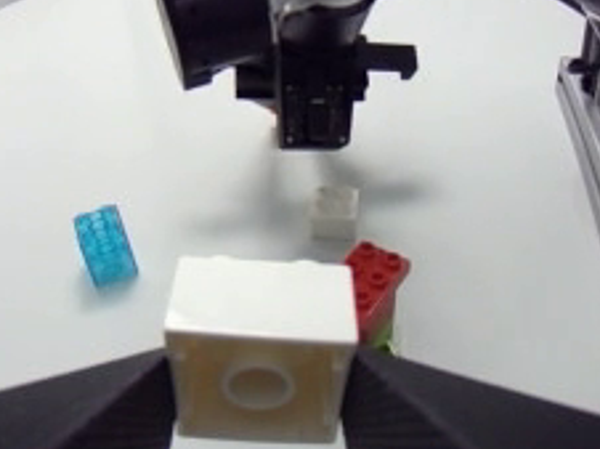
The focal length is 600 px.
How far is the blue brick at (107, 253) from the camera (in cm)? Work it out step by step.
Actual span: about 4.8 cm
Edges: (93, 213), (117, 280)
Span in pixels = sqrt((117 - 93)^2 + (280 - 213)^2) = 71 px
Depth = focal length * actual span / span in pixels = 600 * 4.8 / 71 = 40.6 cm
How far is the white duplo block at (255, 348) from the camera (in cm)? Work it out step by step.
Actual span: about 3.0 cm
Edges: (164, 346), (350, 352)
Span in pixels = sqrt((350 - 164)^2 + (352 - 346)^2) = 186 px
Depth = focal length * actual span / span in pixels = 600 * 3.0 / 186 = 9.7 cm
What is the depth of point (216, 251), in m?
0.414
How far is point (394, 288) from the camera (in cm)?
31.1
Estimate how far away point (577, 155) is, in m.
0.444
